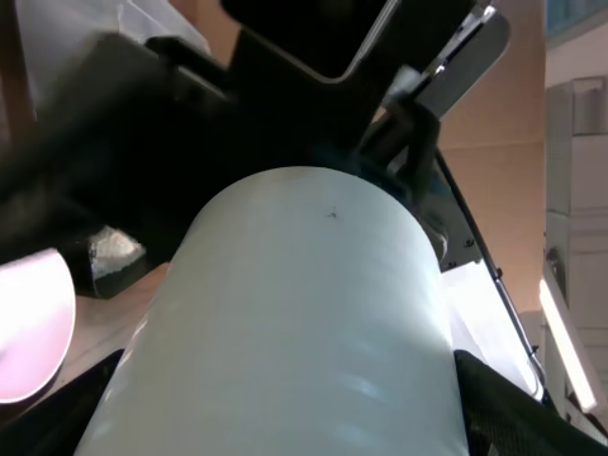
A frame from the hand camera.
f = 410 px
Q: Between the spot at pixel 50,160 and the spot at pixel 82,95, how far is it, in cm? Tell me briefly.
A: It's about 1.9 cm.
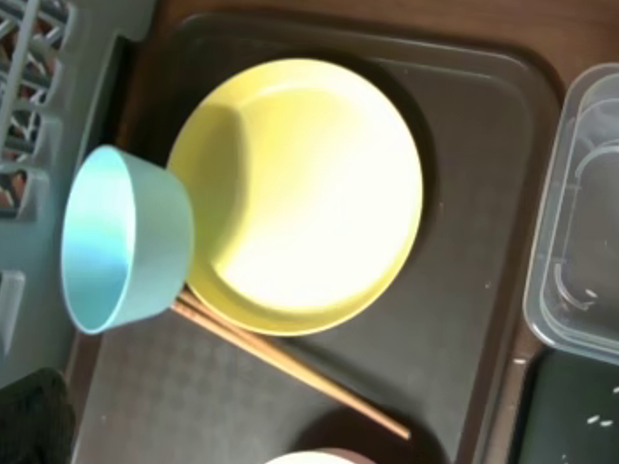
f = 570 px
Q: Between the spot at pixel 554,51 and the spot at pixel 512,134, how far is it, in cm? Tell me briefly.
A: It's about 6.0 cm.
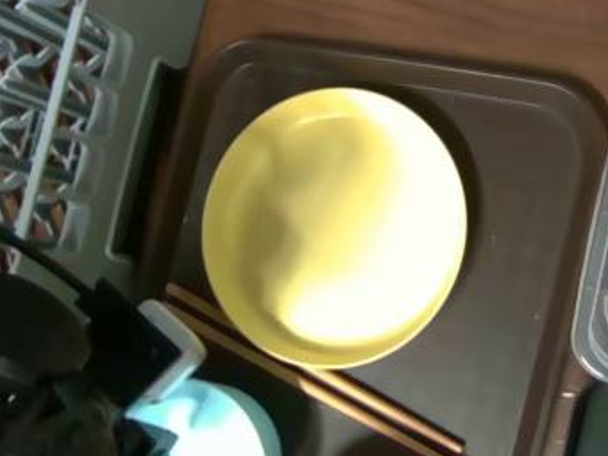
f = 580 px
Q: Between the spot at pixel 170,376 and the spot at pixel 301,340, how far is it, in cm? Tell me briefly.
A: It's about 10.6 cm.
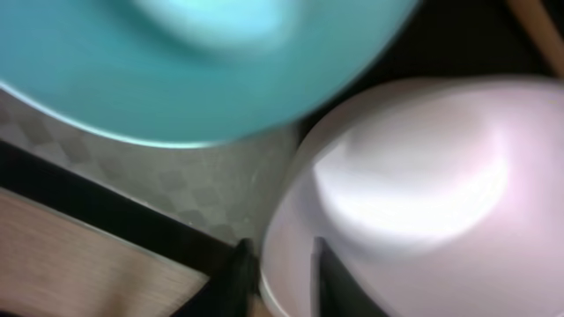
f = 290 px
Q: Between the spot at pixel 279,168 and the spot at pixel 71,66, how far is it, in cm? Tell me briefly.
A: It's about 8.5 cm.
